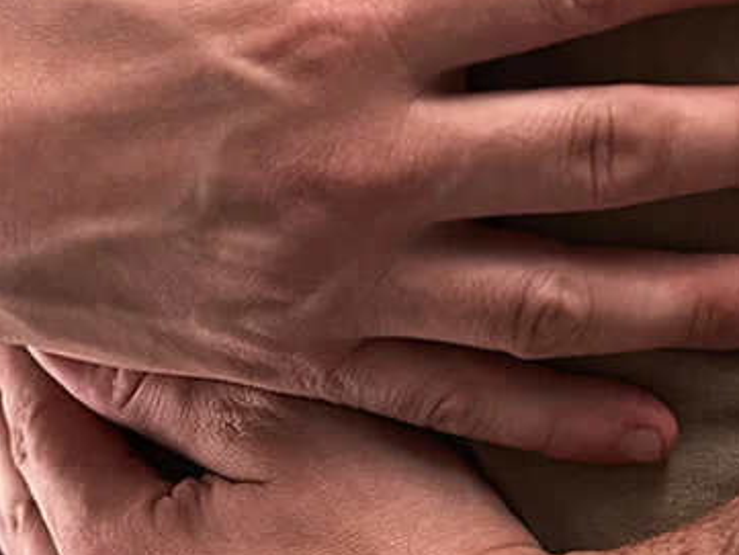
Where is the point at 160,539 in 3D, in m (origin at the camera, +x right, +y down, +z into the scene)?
(-0.06, 0.07, 0.64)

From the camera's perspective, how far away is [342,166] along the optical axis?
580 millimetres

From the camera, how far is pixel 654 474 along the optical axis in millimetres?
603

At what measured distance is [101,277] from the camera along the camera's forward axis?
611 millimetres

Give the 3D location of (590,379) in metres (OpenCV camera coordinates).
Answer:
(0.05, 0.03, 0.61)

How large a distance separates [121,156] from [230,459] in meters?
0.09

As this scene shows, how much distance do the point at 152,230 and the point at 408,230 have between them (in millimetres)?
66

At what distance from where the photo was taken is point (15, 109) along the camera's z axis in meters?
0.61

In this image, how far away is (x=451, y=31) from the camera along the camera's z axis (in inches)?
22.3

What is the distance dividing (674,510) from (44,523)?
0.59ft

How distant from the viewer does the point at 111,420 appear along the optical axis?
67 centimetres

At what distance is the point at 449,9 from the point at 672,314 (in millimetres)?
90

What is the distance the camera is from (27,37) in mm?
610

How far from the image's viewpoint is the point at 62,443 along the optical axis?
657 millimetres

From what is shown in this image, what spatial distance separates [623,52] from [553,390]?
0.28 ft

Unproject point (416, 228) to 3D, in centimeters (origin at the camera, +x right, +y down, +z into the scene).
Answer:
(1, -1, 59)

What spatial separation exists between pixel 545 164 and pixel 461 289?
0.13ft

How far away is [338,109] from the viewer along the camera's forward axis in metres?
0.58
